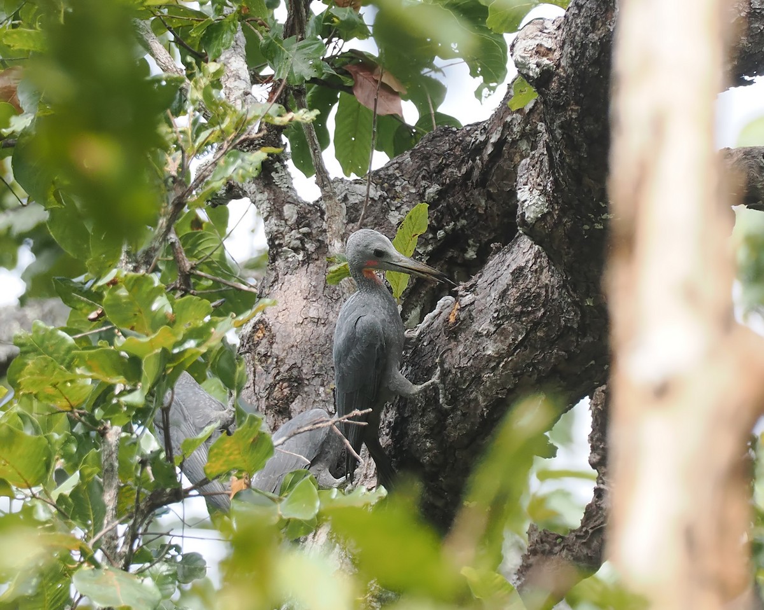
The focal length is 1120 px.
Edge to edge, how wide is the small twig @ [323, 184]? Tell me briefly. The small twig @ [323, 184]: about 0.5 inches.
